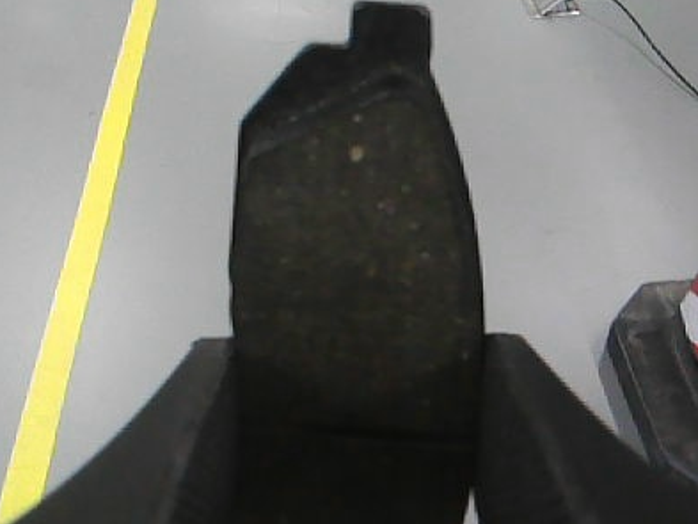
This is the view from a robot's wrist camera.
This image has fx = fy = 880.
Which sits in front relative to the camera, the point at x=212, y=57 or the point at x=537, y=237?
point at x=537, y=237

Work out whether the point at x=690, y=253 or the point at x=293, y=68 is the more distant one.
point at x=690, y=253

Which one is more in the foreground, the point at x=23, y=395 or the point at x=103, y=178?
point at x=23, y=395

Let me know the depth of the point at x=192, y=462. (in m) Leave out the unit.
0.10

